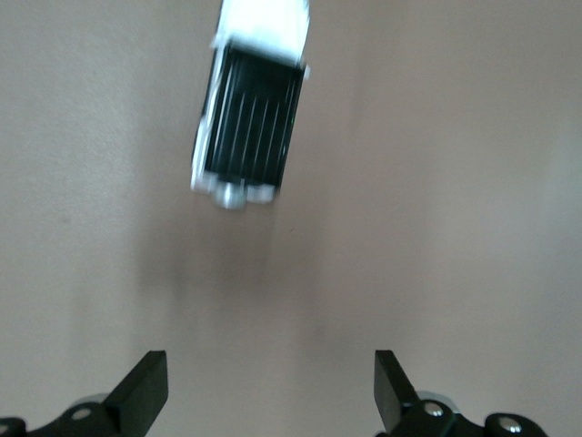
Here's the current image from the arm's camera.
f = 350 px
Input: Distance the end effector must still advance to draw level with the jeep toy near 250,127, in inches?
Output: It's 0.6 inches.
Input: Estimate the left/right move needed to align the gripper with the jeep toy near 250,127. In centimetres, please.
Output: 1.0 centimetres to the left to line up with the jeep toy near 250,127.
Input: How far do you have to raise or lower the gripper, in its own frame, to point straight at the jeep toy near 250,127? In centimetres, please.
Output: The up/down move of the end effector in its own frame that lines it up with the jeep toy near 250,127 is 10.7 centimetres up.
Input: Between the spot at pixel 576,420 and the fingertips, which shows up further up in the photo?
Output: In the photo, the fingertips appear further up.
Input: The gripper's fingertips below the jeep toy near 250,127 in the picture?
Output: Yes.
